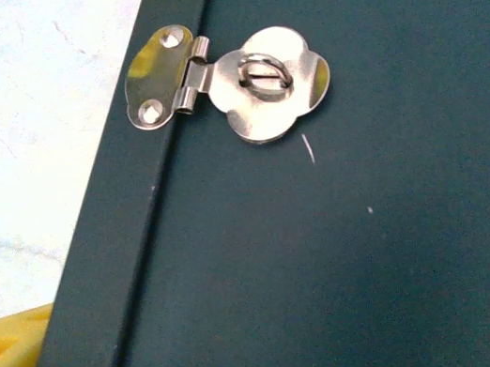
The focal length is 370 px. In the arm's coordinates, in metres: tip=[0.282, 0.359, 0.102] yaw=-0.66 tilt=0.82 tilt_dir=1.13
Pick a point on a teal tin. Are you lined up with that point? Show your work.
Teal tin: pixel (343, 248)
Where the gripper would land if it went straight down: (269, 313)
Gap right in the image ≈ 0.021 m
Gap up in the image ≈ 0.012 m
Image right, in the arm's axes = (cos(yaw), sin(yaw)) = (cos(-0.66), sin(-0.66)) = (0.790, -0.613)
Image up, in the arm's axes = (-sin(yaw), cos(yaw)) = (0.613, 0.790)
Move = gap right × image right + gap up × image up = 0.021 × (0.790, -0.613) + 0.012 × (0.613, 0.790) = (0.024, -0.003) m
Goal = tip + move = (0.282, 0.359) + (0.024, -0.003) = (0.306, 0.356) m
Length of the move = √(0.024² + (-0.003)²) = 0.024 m
Lined up (within 0.02 m)? 0.024 ≥ 0.02, so no
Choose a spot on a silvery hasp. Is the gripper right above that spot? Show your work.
Silvery hasp: pixel (235, 88)
Where the gripper would land if it went straight down: (269, 313)
Gap right in the image ≈ 0.003 m
Gap up in the image ≈ 0.042 m
Image right, in the arm's axes = (cos(yaw), sin(yaw)) = (cos(-0.66), sin(-0.66)) = (0.790, -0.613)
Image up, in the arm's axes = (-sin(yaw), cos(yaw)) = (0.613, 0.790)
Move = gap right × image right + gap up × image up = 0.003 × (0.790, -0.613) + 0.042 × (0.613, 0.790) = (0.028, 0.031) m
Goal = tip + move = (0.282, 0.359) + (0.028, 0.031) = (0.310, 0.390) m
Length of the move = √(0.028² + 0.031²) = 0.042 m
Lined up (within 0.02 m)? 0.042 ≥ 0.02, so no
